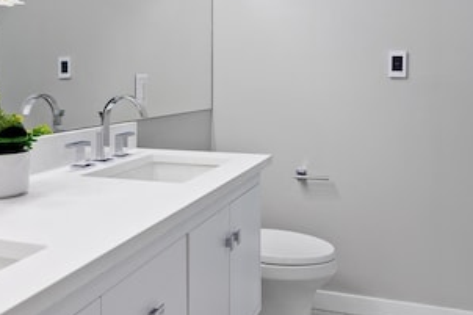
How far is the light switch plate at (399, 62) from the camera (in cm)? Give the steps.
Opposite edges: (398, 49), (398, 79)
Real span ~ 13.8 cm
Apparent span = 79 - 49 = 30 px
Focal length ~ 510 px
Distance from the camera = focal length * real span / apparent span = 510 * 13.8 / 30 = 234.6 cm
